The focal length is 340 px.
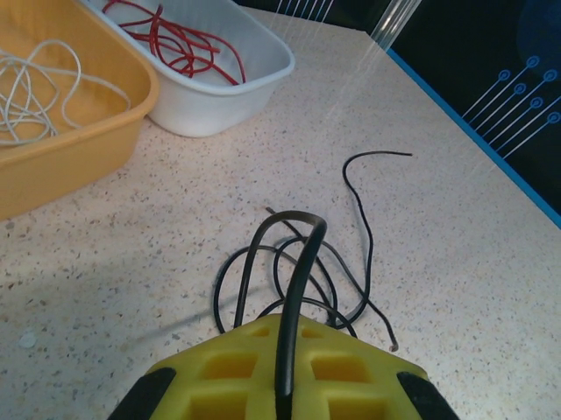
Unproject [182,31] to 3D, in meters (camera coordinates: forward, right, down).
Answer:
(0.396, -0.114, -0.208)

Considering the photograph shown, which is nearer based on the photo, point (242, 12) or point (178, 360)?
point (178, 360)

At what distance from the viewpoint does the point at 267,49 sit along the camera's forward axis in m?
0.361

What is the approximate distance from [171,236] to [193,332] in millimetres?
69

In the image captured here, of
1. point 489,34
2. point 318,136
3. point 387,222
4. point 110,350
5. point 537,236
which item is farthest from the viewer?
point 489,34

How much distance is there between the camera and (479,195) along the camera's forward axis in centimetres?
46.9

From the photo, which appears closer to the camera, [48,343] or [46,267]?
[48,343]

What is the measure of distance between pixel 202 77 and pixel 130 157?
0.515 feet

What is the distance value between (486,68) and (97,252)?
0.692m

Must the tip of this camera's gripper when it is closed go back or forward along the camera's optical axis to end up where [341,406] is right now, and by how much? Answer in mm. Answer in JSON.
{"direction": "back", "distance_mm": 34}

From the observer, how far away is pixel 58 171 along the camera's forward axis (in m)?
0.189

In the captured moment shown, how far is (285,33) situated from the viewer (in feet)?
1.769

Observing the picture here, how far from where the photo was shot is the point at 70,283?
0.194m

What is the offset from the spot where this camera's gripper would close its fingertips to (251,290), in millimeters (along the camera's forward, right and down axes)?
(146, -22, 22)

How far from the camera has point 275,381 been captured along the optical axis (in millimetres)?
59

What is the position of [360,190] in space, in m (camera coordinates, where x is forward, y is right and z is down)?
(0.363, 0.085, -0.020)

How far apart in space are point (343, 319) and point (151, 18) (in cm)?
34.6

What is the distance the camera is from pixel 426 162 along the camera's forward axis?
465mm

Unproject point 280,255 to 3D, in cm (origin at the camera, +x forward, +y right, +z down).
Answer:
(26.5, 0.0, 3.6)

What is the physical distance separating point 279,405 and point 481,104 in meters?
0.723

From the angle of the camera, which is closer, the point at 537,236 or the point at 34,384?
the point at 34,384

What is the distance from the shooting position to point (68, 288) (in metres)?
0.192

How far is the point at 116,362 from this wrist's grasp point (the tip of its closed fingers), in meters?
0.132

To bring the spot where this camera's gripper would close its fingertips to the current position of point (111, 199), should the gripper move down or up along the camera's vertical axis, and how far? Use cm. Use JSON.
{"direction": "up", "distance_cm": 4.2}

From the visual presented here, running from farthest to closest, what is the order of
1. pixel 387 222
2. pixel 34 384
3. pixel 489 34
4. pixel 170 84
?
1. pixel 489 34
2. pixel 387 222
3. pixel 170 84
4. pixel 34 384

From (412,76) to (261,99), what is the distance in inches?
19.64

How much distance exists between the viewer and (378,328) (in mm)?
263
